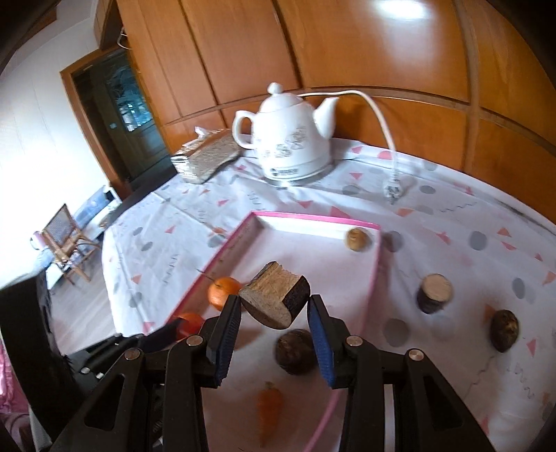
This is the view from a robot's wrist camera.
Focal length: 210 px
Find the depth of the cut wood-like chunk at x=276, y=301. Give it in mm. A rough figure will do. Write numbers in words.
one hundred ten millimetres
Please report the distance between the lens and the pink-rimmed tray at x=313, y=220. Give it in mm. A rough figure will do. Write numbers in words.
two hundred seventy-three millimetres
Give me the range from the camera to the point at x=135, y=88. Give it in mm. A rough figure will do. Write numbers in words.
two thousand six hundred forty-nine millimetres
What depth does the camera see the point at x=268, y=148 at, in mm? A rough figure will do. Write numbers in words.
three hundred fifty-eight millimetres
